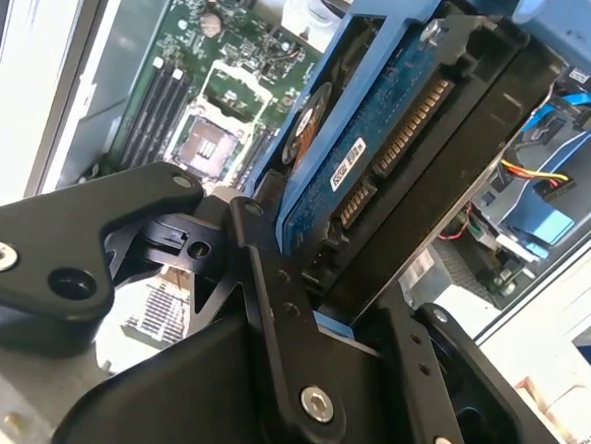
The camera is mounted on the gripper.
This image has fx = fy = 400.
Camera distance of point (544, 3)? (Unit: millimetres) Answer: About 71 millimetres.
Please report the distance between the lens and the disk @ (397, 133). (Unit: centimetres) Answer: About 9.5 centimetres.
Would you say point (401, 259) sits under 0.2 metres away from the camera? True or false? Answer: True.
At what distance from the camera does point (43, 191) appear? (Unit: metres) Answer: About 0.319 metres.
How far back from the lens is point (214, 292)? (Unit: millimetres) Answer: About 105 millimetres.
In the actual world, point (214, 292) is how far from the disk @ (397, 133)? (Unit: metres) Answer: About 0.060 metres.
